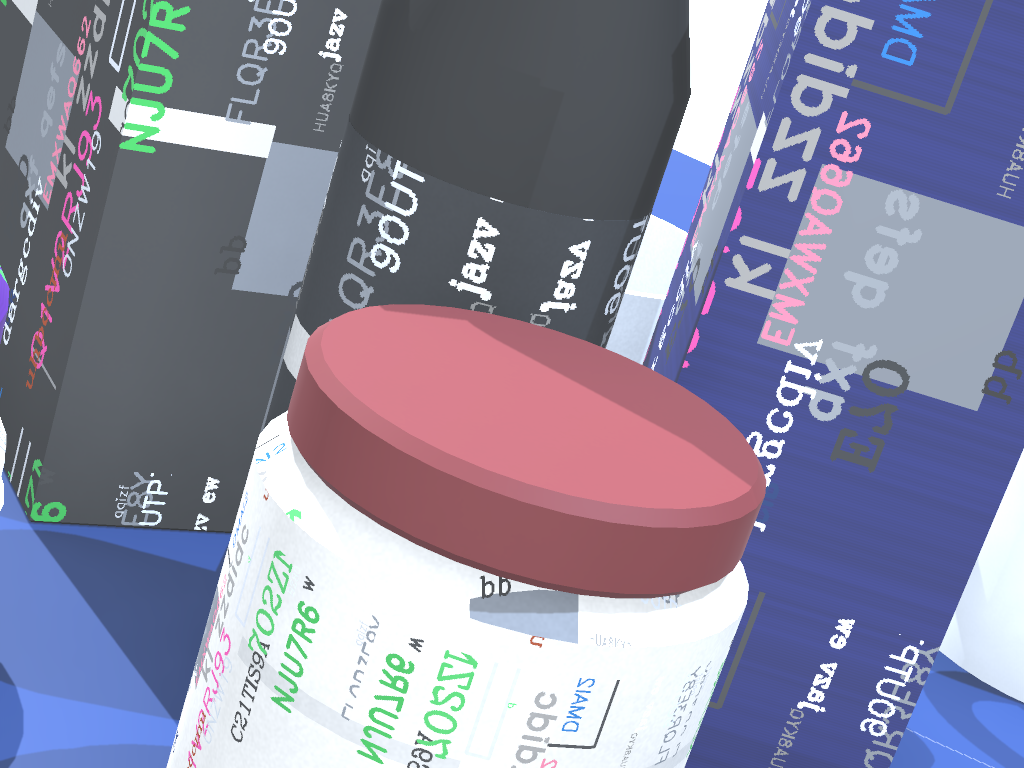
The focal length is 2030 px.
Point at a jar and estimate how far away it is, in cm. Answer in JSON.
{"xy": [474, 558], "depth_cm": 28.6}
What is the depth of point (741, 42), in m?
3.524
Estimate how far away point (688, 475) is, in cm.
30.6
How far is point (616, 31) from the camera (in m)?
0.352
